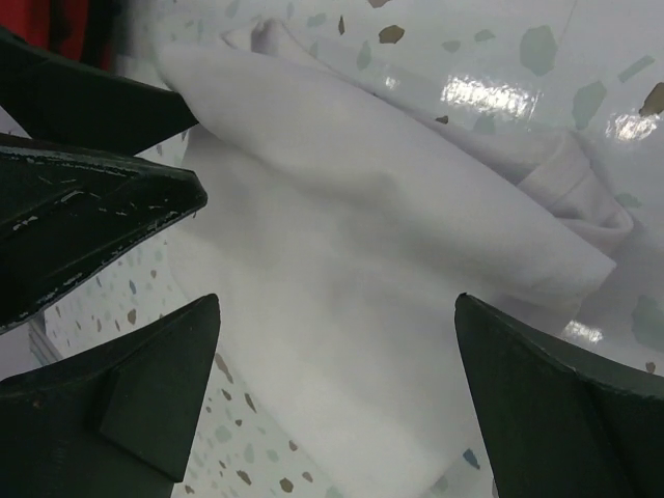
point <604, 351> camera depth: 0.165 m
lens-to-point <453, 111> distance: 0.184 m
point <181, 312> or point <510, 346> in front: point <510, 346>
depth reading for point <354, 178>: 0.169 m
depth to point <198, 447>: 0.398 m
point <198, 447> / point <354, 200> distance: 0.335 m
